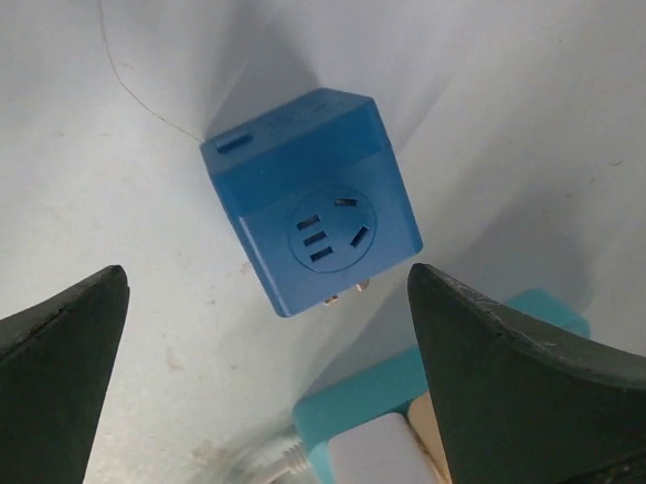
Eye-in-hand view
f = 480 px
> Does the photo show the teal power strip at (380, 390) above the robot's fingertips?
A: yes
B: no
B
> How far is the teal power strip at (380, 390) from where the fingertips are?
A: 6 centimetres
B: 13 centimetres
B
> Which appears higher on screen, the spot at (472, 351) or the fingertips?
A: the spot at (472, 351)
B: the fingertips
B
